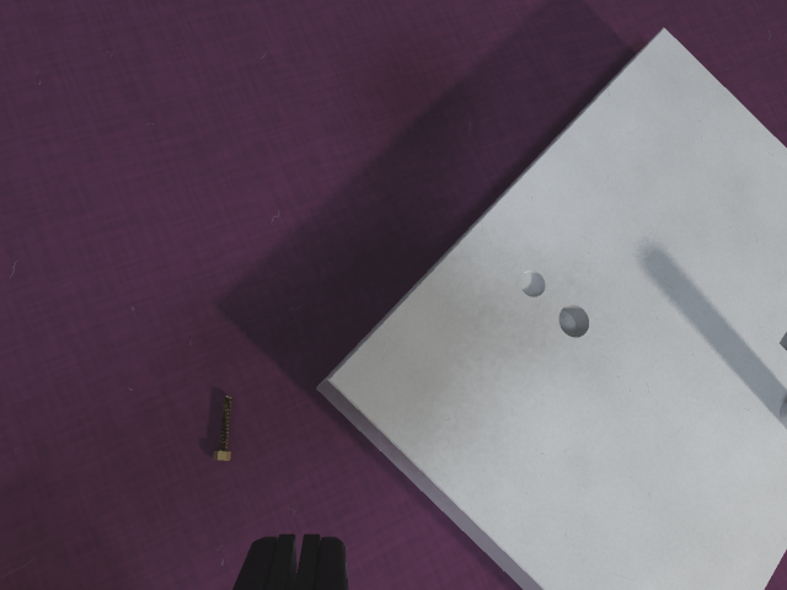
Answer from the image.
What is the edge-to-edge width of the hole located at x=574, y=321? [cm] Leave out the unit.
1.2
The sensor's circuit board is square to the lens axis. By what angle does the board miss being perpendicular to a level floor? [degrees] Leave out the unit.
70
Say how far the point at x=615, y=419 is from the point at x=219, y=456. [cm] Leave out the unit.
13.2
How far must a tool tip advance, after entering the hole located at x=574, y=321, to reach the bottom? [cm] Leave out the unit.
0.9
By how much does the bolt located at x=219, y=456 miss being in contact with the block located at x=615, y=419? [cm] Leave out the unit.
2.8
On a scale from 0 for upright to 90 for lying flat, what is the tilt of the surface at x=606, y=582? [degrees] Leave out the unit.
90
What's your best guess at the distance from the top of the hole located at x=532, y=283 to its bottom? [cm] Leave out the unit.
0.3
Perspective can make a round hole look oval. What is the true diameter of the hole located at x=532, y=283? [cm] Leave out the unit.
1.0
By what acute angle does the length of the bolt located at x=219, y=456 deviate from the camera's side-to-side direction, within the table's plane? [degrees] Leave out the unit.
87
